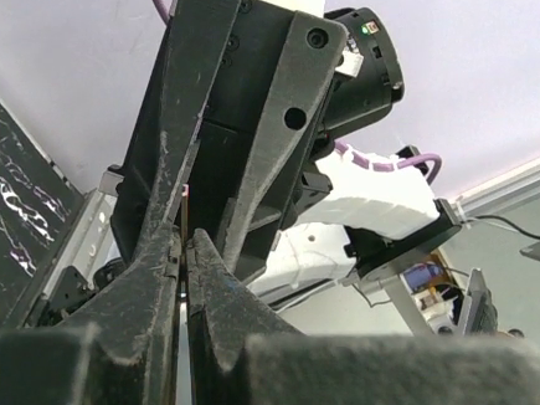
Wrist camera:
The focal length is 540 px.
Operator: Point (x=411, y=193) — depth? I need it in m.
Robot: 0.492 m
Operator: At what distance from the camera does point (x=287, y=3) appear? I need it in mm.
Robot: 210 mm
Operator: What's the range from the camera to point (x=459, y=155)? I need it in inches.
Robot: 31.5 in
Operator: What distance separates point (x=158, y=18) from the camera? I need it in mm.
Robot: 669 mm
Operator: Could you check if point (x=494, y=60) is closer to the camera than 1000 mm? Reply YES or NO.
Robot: YES
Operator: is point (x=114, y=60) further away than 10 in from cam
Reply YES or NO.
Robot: YES
